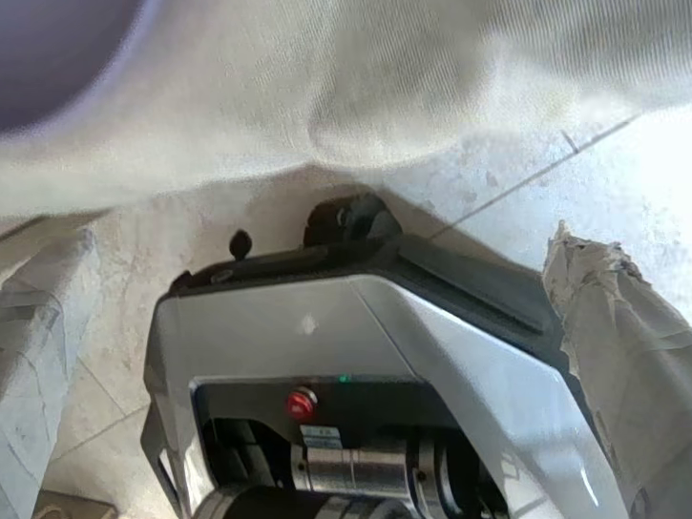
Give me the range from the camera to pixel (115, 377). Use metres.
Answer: Pixel (115, 377) sits about 1.10 metres away.
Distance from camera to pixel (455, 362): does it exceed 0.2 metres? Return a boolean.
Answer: true
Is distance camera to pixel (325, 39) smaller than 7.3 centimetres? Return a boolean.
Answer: false
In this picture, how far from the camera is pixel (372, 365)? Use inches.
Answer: It's about 20 inches away.
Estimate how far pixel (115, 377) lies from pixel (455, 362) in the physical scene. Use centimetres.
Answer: It's about 83 centimetres.
